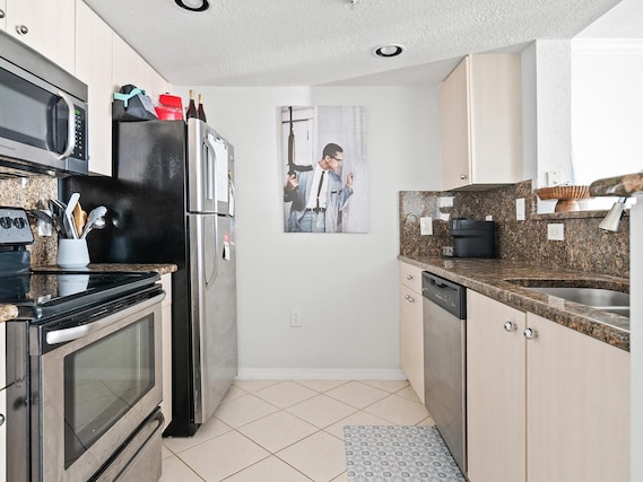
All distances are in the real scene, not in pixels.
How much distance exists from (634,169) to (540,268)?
973 mm

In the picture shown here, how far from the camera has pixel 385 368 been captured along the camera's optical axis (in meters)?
2.83

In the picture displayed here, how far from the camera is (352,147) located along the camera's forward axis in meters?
2.81

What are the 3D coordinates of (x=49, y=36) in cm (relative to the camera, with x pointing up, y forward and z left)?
(81, 147, 108)

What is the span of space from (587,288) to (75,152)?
2.16 meters

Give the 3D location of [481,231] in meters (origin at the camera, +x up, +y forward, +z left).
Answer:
(0.06, 2.56, -1.07)

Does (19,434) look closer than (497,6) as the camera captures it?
Yes

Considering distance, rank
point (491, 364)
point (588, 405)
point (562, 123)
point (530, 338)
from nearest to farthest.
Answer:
point (588, 405) < point (530, 338) < point (491, 364) < point (562, 123)

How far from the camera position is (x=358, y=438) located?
78.6 inches

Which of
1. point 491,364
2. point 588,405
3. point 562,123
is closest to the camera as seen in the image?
point 588,405

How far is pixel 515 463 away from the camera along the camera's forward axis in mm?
1179

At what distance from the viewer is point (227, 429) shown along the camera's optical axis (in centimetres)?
210

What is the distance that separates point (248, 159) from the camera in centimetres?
280

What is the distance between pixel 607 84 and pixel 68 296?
9.59 ft

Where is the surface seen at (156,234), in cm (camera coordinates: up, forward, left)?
(4, 196, 87)

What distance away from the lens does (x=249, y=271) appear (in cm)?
282

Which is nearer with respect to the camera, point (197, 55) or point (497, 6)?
point (497, 6)

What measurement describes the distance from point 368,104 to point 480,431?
2.24 m

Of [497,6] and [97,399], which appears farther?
[497,6]

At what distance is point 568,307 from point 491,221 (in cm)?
177

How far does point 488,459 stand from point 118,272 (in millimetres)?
1594

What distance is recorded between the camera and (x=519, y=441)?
1161 millimetres

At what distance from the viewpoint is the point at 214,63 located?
93.2 inches
